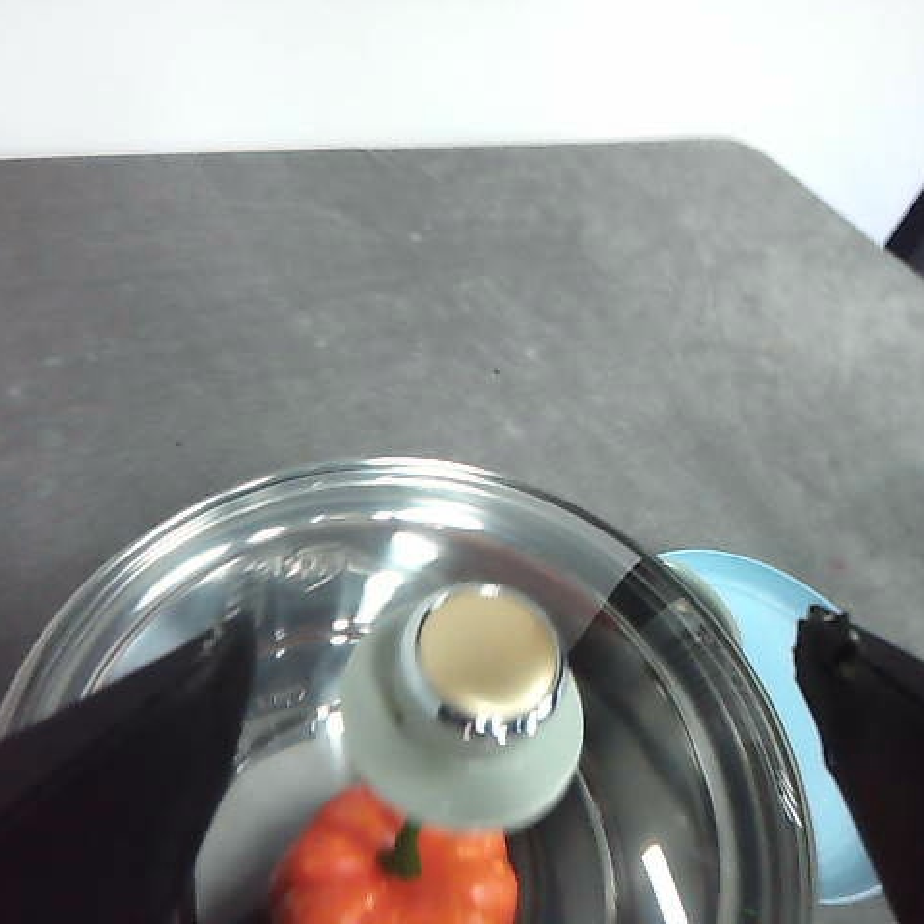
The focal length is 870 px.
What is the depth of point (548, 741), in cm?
23.1
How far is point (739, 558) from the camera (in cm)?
54.6
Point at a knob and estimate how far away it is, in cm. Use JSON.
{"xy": [469, 678], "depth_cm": 22.5}
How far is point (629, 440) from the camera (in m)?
0.625
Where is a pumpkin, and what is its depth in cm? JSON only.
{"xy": [396, 876], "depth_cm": 28.5}
